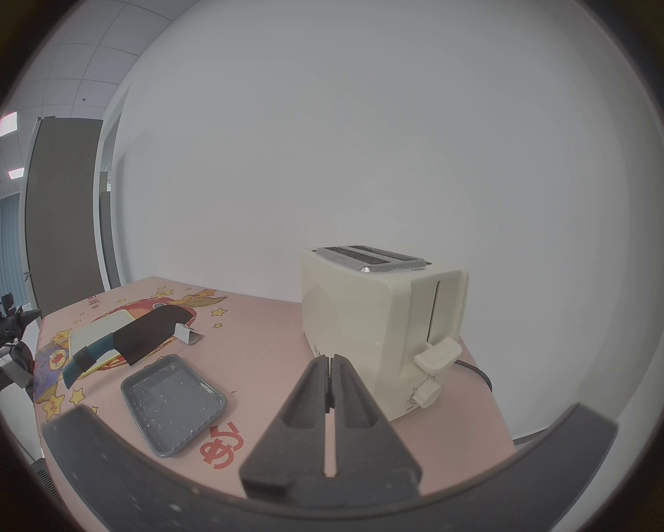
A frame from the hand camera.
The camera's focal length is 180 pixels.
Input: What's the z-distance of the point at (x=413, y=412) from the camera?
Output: 15.7 centimeters
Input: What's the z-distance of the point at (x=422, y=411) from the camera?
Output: 15.7 centimeters
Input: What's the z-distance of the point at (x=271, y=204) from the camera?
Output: 41.1 centimeters
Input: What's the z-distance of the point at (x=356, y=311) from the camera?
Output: 13.4 centimeters
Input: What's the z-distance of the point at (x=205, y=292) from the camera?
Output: 50.2 centimeters
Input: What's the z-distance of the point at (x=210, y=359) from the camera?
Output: 23.4 centimeters
